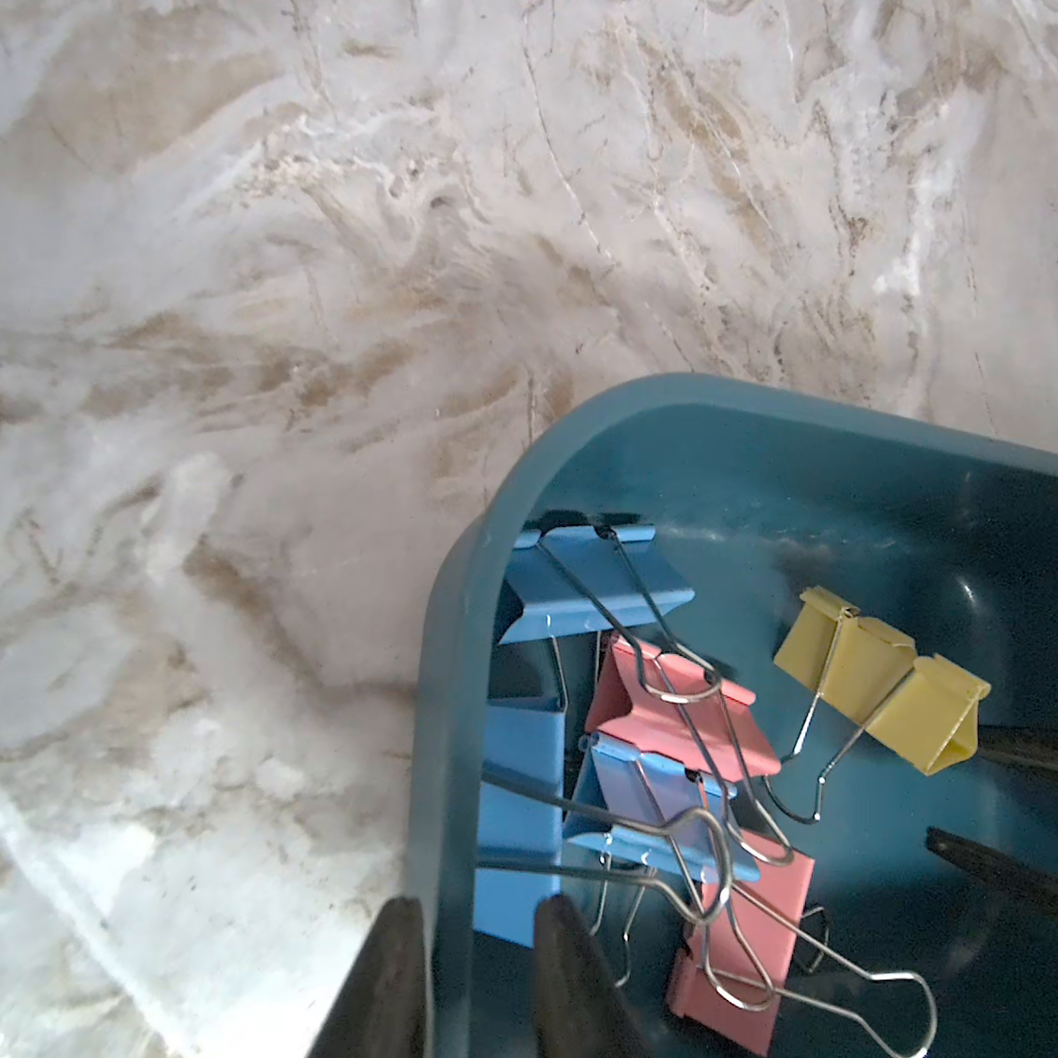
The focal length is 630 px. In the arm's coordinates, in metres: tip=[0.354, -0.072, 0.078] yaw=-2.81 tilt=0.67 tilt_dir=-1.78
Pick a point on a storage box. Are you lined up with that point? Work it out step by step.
Storage box: at (1050, 570)
Where the gripper would land if lowered vertically: (383, 805)
Gap right in the picture ≈ 0.209 m
Gap up in the picture ≈ 0.058 m
Picture right, in the arm's axes = (cos(yaw), sin(yaw)) = (cos(-2.81), sin(-2.81)) = (-0.946, -0.326)
Picture up, in the arm's axes = (-sin(yaw), cos(yaw)) = (0.326, -0.946)
Move = gap right · picture right + gap up · picture up = 0.209 · (-0.946, -0.326) + 0.058 · (0.326, -0.946) = (-0.179, -0.123) m
Target = tip + move = (0.354, -0.072) + (-0.179, -0.123) = (0.175, -0.195) m
Length of the move = √((-0.179)² + (-0.123)²) = 0.217 m
Lined up (within 0.02 m)? 0.217 ≥ 0.02, so no
